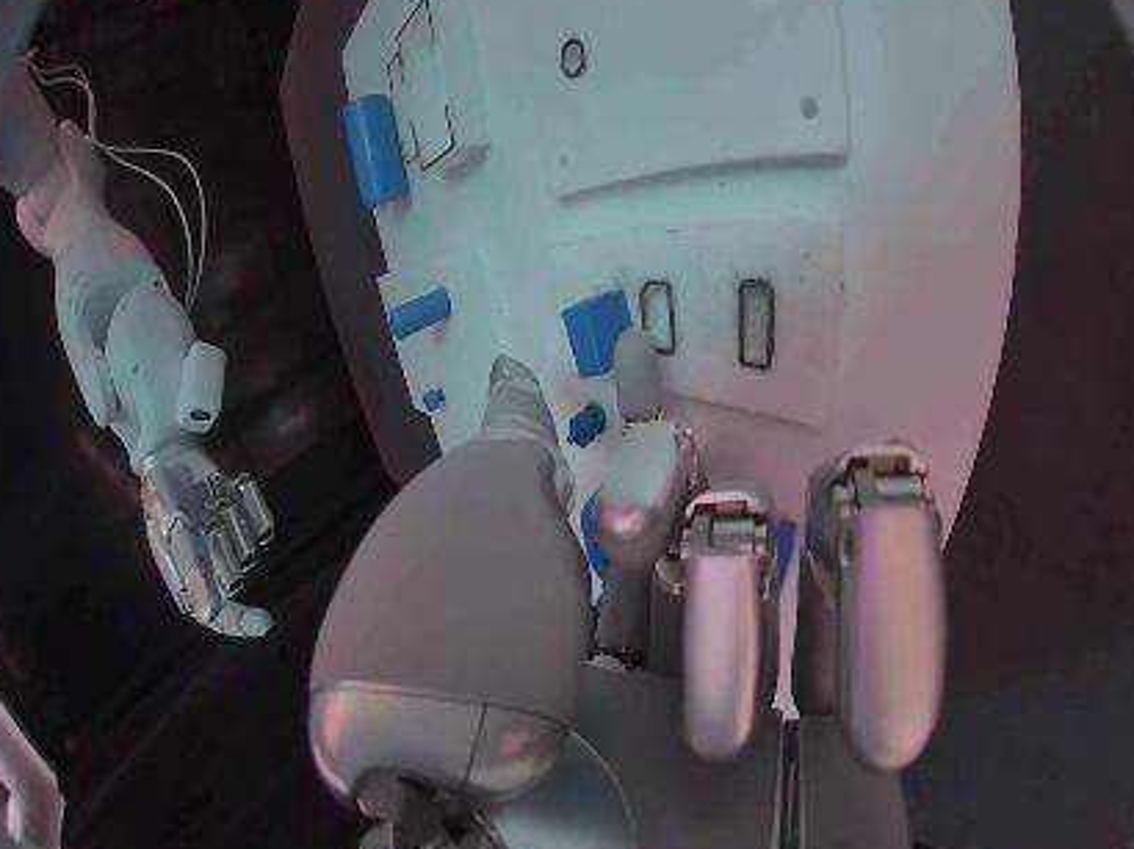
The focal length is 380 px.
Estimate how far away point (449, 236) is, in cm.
21.9
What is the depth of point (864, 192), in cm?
8.0
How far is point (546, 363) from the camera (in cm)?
20.6
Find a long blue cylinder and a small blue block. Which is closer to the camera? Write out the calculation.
Long blue cylinder: pixel (432, 308), depth: about 22.0 cm
Small blue block: pixel (593, 324), depth: about 13.2 cm
Depths: 13.2 < 22.0
Closer to the camera: small blue block
